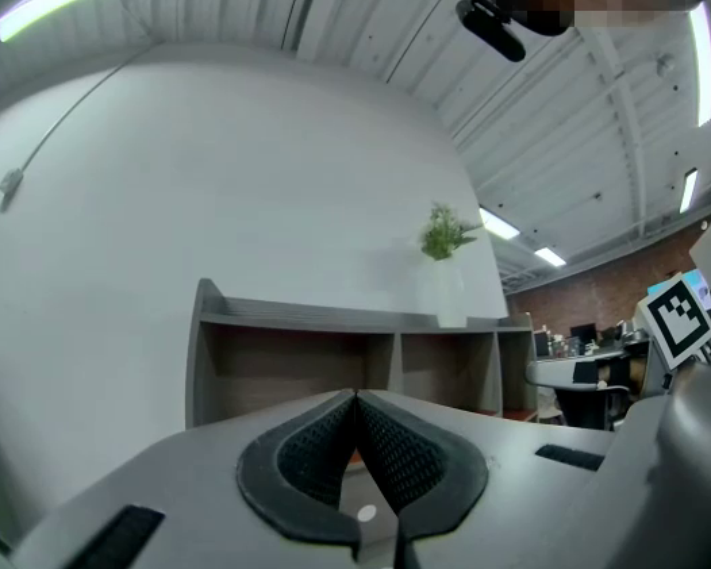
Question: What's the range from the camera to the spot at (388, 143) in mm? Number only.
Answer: 753

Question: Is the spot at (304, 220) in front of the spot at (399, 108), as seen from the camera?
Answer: Yes

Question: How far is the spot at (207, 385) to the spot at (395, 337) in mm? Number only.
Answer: 317

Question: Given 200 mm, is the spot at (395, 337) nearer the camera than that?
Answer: No

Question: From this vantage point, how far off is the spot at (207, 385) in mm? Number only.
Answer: 255

